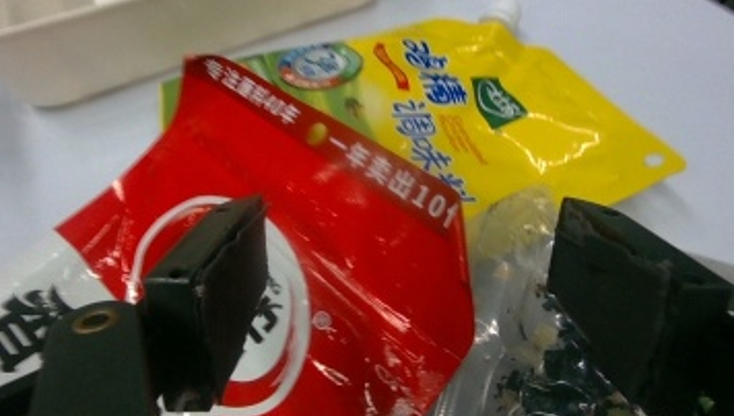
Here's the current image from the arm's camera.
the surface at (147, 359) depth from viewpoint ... 60 mm
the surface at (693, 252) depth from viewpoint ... 185 mm
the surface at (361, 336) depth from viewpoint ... 124 mm
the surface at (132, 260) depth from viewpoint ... 171 mm
